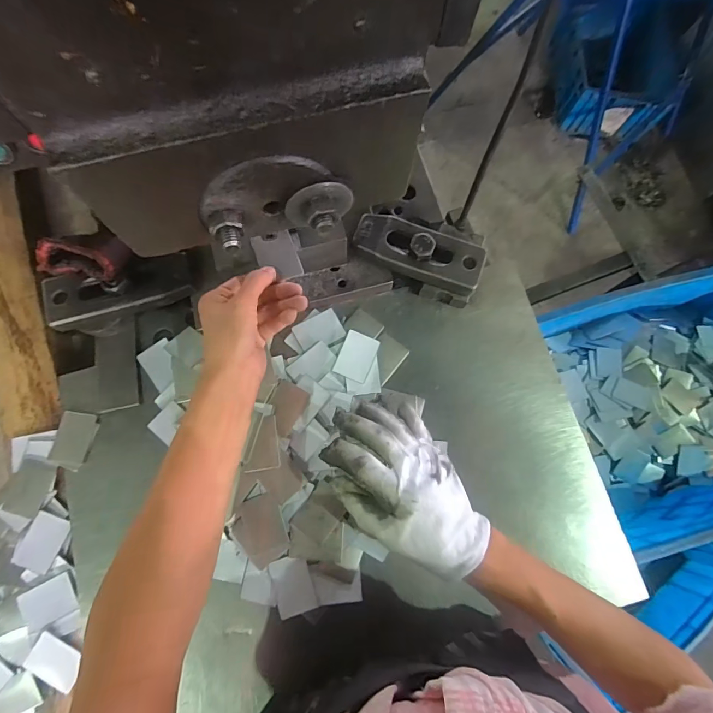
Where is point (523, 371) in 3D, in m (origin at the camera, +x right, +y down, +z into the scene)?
(0.173, 0.016, 0.420)

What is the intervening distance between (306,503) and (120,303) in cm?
25.9

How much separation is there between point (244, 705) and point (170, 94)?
440 mm

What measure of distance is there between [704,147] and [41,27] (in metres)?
1.880

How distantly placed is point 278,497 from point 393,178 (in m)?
0.287

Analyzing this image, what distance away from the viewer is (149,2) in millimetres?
128

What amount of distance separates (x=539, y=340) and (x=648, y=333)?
13.19 inches

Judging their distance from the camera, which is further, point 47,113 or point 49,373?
point 49,373

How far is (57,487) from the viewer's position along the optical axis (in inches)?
15.31

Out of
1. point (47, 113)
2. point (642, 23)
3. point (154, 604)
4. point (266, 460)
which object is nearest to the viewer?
point (47, 113)

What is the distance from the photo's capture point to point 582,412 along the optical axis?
0.607 m

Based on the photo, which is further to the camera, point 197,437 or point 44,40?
point 197,437

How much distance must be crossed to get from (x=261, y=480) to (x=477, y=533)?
0.194 m

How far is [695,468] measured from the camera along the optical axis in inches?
23.45

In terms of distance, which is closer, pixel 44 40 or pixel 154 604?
pixel 44 40

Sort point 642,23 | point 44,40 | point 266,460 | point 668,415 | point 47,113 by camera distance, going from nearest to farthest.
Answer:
point 44,40, point 47,113, point 266,460, point 668,415, point 642,23

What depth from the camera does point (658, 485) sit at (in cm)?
61.0

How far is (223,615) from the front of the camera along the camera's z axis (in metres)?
0.363

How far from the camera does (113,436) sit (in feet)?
1.303

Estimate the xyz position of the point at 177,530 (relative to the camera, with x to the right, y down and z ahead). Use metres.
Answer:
(-0.115, 0.112, 0.261)

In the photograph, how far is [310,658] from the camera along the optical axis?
35.6cm

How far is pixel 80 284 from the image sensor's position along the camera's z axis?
1.275ft

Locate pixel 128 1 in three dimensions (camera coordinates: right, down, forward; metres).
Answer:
(-0.071, -0.110, 0.126)
